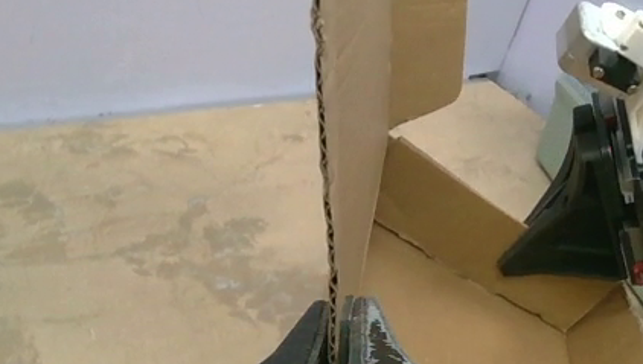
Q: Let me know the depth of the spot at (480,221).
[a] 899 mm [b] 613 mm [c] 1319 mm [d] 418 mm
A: [d] 418 mm
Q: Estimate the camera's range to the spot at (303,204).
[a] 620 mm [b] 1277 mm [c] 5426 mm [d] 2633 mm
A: [a] 620 mm
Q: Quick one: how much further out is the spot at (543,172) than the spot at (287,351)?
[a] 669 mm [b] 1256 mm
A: [a] 669 mm
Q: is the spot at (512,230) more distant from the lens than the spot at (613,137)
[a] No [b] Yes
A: [b] Yes
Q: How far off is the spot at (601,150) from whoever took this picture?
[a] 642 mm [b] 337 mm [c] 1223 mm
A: [b] 337 mm
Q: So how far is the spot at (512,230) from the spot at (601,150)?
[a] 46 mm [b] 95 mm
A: [b] 95 mm
